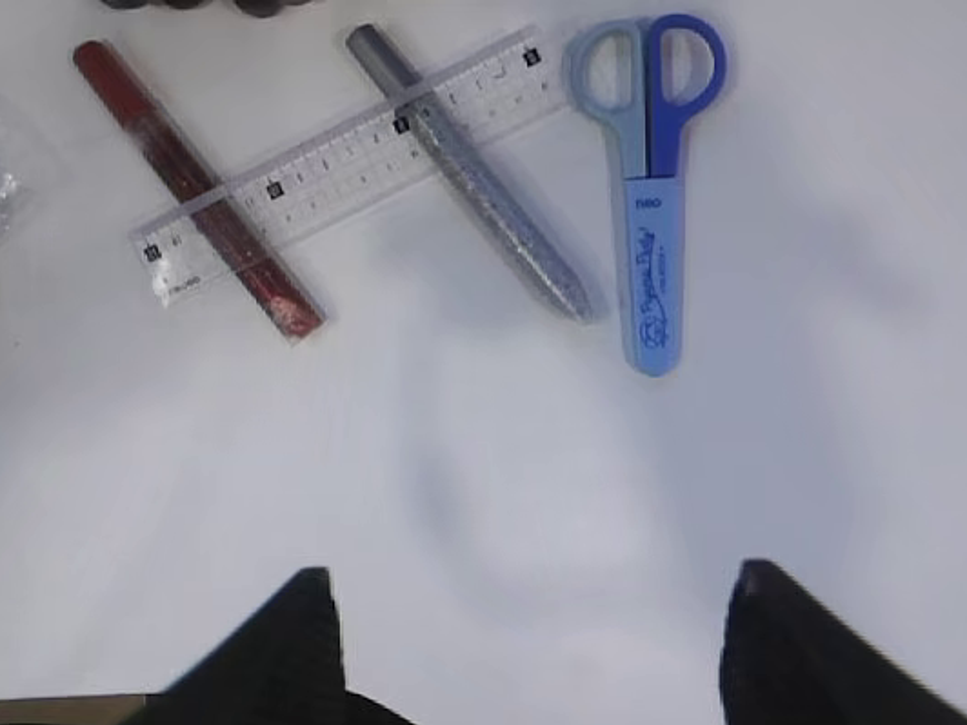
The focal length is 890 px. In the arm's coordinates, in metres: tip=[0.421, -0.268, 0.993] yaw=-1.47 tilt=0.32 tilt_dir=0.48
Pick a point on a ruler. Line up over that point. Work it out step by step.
Ruler: pixel (311, 186)
Where the gripper would land: (584, 396)
Gap right in the image ~ -0.095 m
Gap up in the image ~ 0.075 m
Image right, in the arm's axes = (cos(yaw), sin(yaw)) = (cos(-1.47), sin(-1.47)) = (0.101, -0.995)
Image up, in the arm's axes = (-sin(yaw), cos(yaw)) = (0.995, 0.101)
Move = gap right * image right + gap up * image up = -0.095 * (0.101, -0.995) + 0.075 * (0.995, 0.101) = (0.065, 0.102) m
Goal = tip + move = (0.421, -0.268) + (0.065, 0.102) = (0.486, -0.166) m
Distance to move = sqrt(0.065**2 + 0.102**2) = 0.121 m
Lined up before moving (within 0.02 m)? 0.121 >= 0.02, so no
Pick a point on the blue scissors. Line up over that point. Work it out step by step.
Blue scissors: pixel (647, 126)
Where the gripper would land: (584, 396)
Gap right in the image ~ 0.022 m
Gap up in the image ~ 0.094 m
Image right, in the arm's axes = (cos(yaw), sin(yaw)) = (cos(-1.47), sin(-1.47)) = (0.101, -0.995)
Image up, in the arm's axes = (-sin(yaw), cos(yaw)) = (0.995, 0.101)
Move = gap right * image right + gap up * image up = 0.022 * (0.101, -0.995) + 0.094 * (0.995, 0.101) = (0.096, -0.012) m
Goal = tip + move = (0.421, -0.268) + (0.096, -0.012) = (0.517, -0.280) m
Distance to move = sqrt(0.096**2 + (-0.012)**2) = 0.097 m
Lined up before moving (within 0.02 m)? 0.097 >= 0.02, so no
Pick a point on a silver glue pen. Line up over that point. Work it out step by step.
Silver glue pen: pixel (529, 253)
Where the gripper would land: (584, 396)
Gap right in the image ~ -0.019 m
Gap up in the image ~ 0.051 m
Image right, in the arm's axes = (cos(yaw), sin(yaw)) = (cos(-1.47), sin(-1.47)) = (0.101, -0.995)
Image up, in the arm's axes = (-sin(yaw), cos(yaw)) = (0.995, 0.101)
Move = gap right * image right + gap up * image up = -0.019 * (0.101, -0.995) + 0.051 * (0.995, 0.101) = (0.049, 0.024) m
Goal = tip + move = (0.421, -0.268) + (0.049, 0.024) = (0.470, -0.244) m
Distance to move = sqrt(0.049**2 + 0.024**2) = 0.055 m
Lined up before moving (within 0.02 m)? 0.055 >= 0.02, so no
